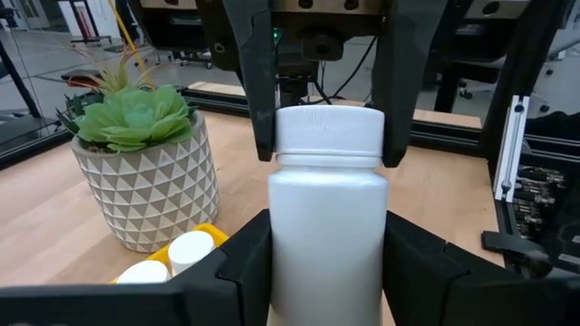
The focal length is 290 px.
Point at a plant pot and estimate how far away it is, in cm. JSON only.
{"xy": [154, 184], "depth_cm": 27.9}
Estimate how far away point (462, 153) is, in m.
0.487
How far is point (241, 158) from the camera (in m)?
0.496
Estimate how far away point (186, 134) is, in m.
0.287
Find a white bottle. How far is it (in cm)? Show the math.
Position in the image: (327, 188)
Edges: (271, 215), (385, 215)
Apparent size = 385 - 271 = 114 px
True size ~ 3.4 cm
Distance from the camera = focal length * true size / apparent size = 290 * 3.4 / 114 = 8.6 cm
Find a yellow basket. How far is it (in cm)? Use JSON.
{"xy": [159, 256], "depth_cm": 24.6}
